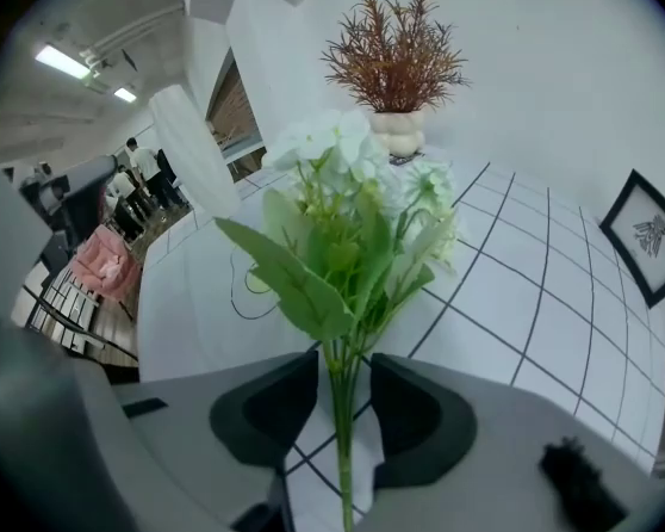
**What is the distance between the camera and the flowers at (350, 234)? Answer in a sentence.**
Its depth is about 9.6 cm.

**Check whether the distance from the camera to the surface at (427, 370) is below 4 cm.**
no

**In three-dimensional space, how far apart are the surface at (441, 161) and the flowers at (350, 234)? Answer in a sentence.**
It comes to 29.5 cm.

**Which object lies further away from the lens, the surface at (417, 402) or the surface at (441, 161)? Answer in a sentence.**
The surface at (441, 161) is deeper.

**What distance separates the surface at (440, 178) from the camera? Tell me briefly.**
11.2 cm, roughly.

**How far does the surface at (205, 348) lie from the point of view of this shot? Tell me briefly.**
Around 13.3 cm.

**What depth does the camera see the surface at (403, 422) at? Tell me briefly.**
6.6 cm.

**Judge whether the surface at (452, 351) lies more than 20 cm away from the camera.**
no

